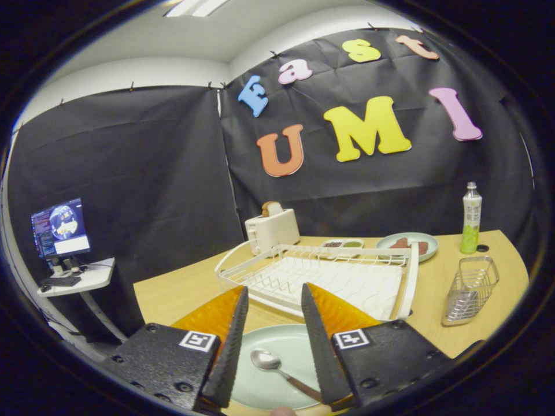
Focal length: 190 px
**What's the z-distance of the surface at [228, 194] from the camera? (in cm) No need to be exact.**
115 cm.

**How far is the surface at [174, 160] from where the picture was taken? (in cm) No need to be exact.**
93 cm.

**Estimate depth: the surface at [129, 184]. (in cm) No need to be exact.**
75 cm.

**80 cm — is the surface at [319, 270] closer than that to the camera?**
Yes.

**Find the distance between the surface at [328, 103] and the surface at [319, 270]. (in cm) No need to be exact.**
87 cm.

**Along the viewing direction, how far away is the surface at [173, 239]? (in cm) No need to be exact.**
90 cm.

